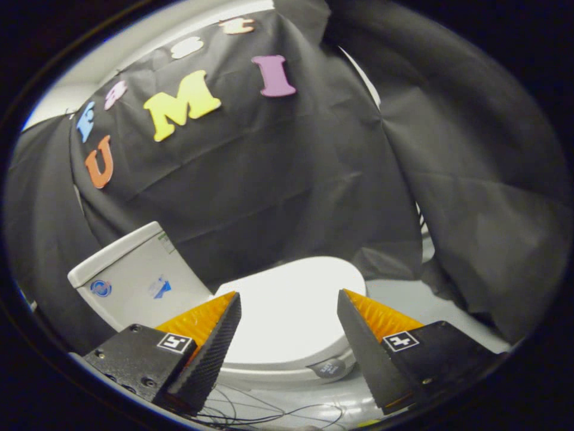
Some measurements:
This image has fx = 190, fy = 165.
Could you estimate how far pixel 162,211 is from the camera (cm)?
95 cm
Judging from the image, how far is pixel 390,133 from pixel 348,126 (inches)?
9 in
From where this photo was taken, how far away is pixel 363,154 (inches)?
32 in
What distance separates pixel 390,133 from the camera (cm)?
62 cm
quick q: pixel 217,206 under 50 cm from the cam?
no
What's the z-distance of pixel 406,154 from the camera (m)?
0.59 m
